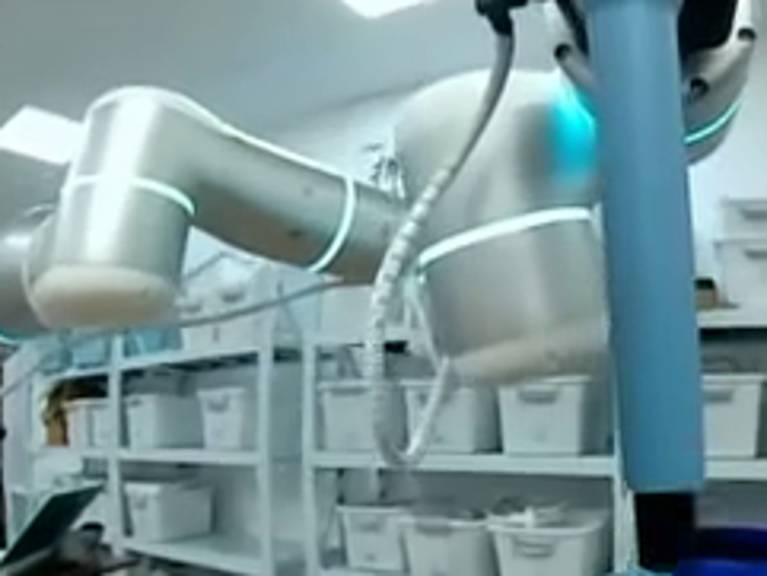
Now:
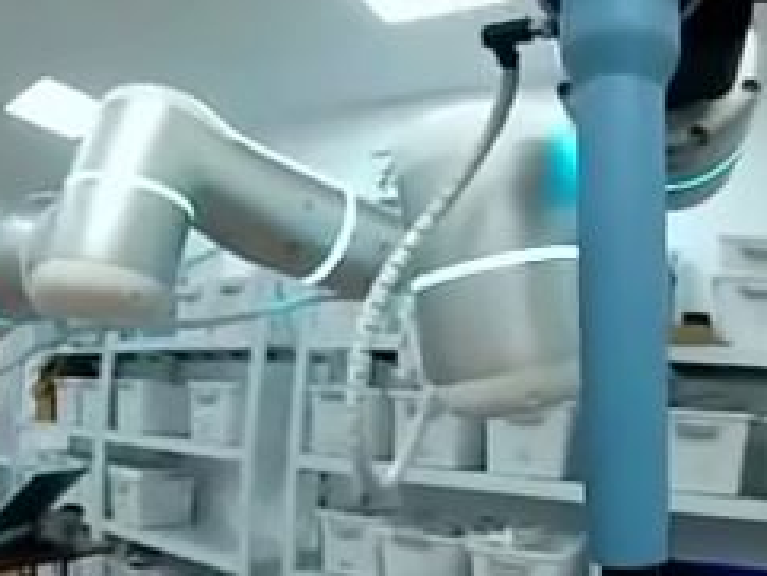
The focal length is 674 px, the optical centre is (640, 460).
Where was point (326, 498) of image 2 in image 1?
[344, 494]
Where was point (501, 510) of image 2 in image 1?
[521, 491]
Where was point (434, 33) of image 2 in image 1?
[417, 22]
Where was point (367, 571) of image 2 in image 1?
[392, 562]
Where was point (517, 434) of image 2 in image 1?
[531, 412]
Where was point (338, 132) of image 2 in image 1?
[327, 128]
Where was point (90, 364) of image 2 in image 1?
[98, 384]
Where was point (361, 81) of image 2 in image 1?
[344, 78]
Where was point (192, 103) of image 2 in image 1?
[183, 101]
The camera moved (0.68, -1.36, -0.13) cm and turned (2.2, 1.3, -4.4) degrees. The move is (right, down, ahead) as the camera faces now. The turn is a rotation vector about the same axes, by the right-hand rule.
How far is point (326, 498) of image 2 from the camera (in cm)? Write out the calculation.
In image 1: (344, 494)
Lens distortion: too large to triangulate
Depth ≈ 260.2 cm
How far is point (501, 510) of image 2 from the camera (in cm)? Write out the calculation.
In image 1: (521, 491)
Lens distortion: small
Without the rotation = (521, 491) rotated by (-2.2, -1.3, 4.4) degrees = (502, 507)
Shift in y = 507 - 510 = -3 px, too small to triangulate
Depth ≈ 246.9 cm
